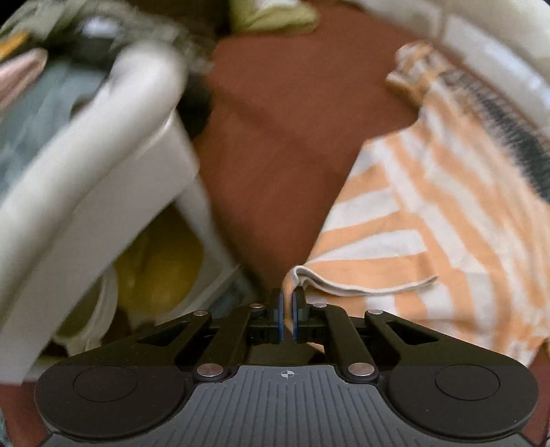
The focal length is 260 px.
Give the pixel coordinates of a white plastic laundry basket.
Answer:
[102, 165]

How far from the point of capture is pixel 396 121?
299 mm

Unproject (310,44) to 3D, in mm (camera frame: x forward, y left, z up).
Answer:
(379, -49, 347)

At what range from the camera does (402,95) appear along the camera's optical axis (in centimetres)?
32.6

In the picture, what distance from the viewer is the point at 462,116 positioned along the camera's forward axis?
295 millimetres

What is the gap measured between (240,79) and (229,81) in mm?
16

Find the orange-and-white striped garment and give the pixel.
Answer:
(429, 220)

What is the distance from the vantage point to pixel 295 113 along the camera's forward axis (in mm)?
297

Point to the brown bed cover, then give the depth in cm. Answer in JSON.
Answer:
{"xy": [275, 144], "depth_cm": 27.6}

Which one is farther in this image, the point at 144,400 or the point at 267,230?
the point at 267,230

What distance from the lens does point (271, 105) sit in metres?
0.30

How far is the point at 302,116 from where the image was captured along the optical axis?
0.968ft

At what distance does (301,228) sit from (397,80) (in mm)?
294

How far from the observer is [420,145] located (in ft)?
0.88

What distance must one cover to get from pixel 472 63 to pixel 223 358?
28.78 inches

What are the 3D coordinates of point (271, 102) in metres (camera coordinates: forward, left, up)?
(0.305, 0.017, 0.170)

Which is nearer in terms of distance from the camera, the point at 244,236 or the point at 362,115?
the point at 244,236

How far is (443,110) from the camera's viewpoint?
28.9 cm

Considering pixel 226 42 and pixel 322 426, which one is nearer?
pixel 322 426

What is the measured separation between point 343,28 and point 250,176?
467 millimetres
